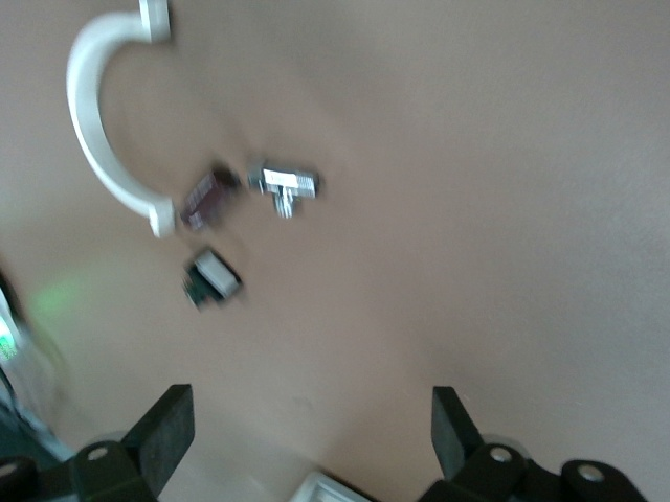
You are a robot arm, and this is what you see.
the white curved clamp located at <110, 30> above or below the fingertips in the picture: above
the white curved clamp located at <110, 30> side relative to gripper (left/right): left
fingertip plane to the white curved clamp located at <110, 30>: 17.5 cm
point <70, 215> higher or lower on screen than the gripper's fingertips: higher
